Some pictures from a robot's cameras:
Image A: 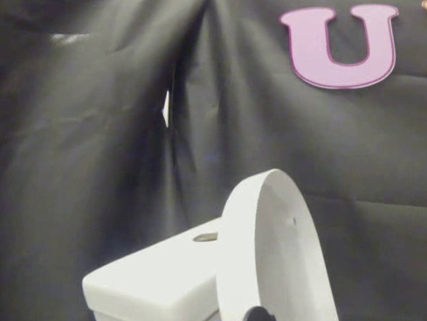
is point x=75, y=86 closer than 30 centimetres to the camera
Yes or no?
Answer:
no
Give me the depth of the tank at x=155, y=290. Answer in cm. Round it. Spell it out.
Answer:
twenty centimetres
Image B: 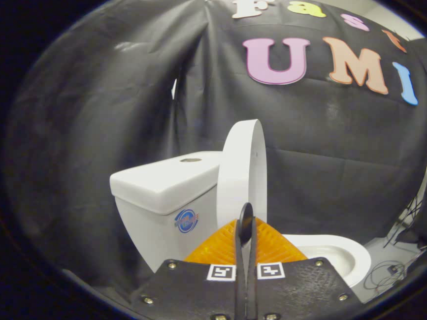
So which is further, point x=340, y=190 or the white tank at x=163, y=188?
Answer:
point x=340, y=190
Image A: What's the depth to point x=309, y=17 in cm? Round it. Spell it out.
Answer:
seventy-five centimetres
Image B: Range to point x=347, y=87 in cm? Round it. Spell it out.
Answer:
forty-seven centimetres
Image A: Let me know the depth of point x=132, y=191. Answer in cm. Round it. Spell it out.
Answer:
fifty-nine centimetres
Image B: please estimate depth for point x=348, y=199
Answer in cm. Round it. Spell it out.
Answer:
fifty-four centimetres
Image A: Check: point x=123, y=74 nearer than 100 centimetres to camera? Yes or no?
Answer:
yes
